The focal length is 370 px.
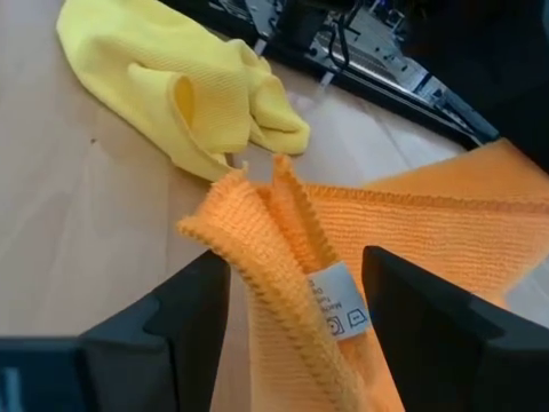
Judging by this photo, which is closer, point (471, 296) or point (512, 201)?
point (471, 296)

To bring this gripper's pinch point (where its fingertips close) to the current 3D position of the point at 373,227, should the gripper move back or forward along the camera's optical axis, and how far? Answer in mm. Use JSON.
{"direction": "forward", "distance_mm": 28}

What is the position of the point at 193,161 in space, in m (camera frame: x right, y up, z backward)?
(-0.048, 0.026, -0.221)

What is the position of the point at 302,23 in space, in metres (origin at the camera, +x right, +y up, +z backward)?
(0.036, 0.235, -0.479)

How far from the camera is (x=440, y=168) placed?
0.16 meters

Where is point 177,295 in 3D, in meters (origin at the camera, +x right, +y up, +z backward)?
(-0.020, -0.019, -0.076)

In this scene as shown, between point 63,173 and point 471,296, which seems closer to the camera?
point 471,296

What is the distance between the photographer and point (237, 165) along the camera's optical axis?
0.27 m

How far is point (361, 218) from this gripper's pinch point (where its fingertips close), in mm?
40

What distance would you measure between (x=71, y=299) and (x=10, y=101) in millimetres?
131

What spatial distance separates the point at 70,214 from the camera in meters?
0.17

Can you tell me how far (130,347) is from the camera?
54 mm

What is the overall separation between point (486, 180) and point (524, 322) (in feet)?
0.36

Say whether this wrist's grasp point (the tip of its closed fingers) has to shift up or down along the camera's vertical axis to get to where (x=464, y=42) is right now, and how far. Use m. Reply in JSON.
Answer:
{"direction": "up", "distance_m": 0.085}

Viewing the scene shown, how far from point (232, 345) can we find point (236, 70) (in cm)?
17.5

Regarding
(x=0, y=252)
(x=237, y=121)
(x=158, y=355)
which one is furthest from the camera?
(x=237, y=121)

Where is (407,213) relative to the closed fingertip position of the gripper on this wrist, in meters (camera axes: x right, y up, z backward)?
(0.044, 0.016, -0.031)

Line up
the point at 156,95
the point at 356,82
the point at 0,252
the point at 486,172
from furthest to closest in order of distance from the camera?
the point at 356,82 > the point at 156,95 > the point at 486,172 > the point at 0,252

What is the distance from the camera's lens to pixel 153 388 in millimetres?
59

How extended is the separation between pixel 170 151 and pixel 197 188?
0.089 feet

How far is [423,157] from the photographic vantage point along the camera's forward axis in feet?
1.74

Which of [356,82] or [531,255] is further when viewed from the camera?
[356,82]

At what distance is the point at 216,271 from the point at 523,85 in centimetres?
14.3

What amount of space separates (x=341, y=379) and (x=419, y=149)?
1.628ft

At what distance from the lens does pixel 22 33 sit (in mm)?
251

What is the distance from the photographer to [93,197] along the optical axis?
182 mm

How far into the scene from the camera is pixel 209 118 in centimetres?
23.3
